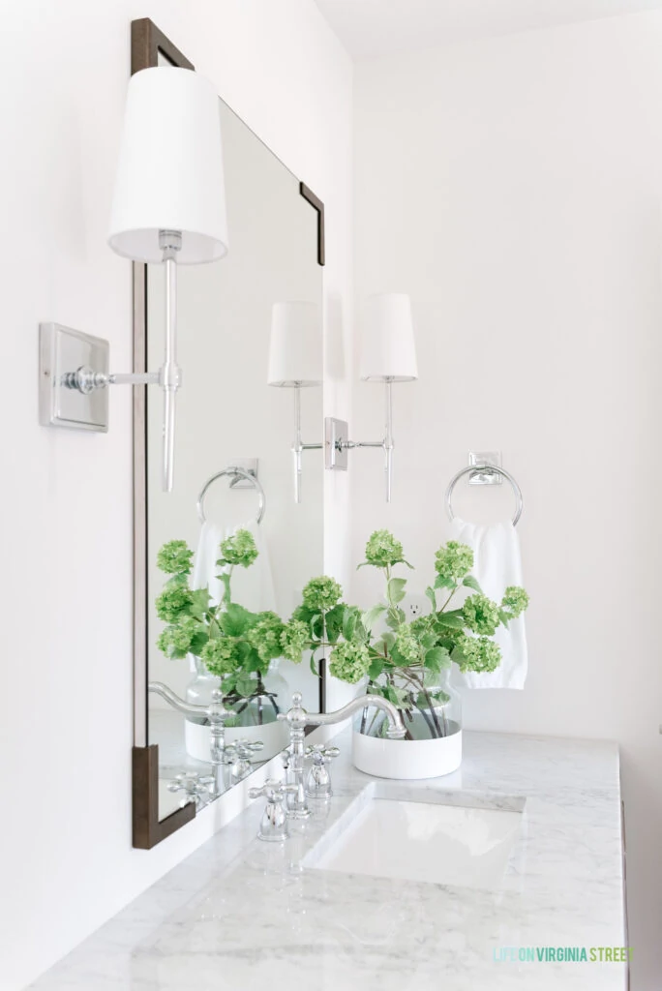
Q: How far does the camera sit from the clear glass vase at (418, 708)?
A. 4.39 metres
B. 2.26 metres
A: B
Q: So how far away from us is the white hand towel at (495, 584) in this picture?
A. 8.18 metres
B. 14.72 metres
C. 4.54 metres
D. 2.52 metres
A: D
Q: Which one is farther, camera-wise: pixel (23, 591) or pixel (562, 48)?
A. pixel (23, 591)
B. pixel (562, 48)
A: B
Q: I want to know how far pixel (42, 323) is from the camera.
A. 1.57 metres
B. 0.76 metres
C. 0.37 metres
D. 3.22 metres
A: A
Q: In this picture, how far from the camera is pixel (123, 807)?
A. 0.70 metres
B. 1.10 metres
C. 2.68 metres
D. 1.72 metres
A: D
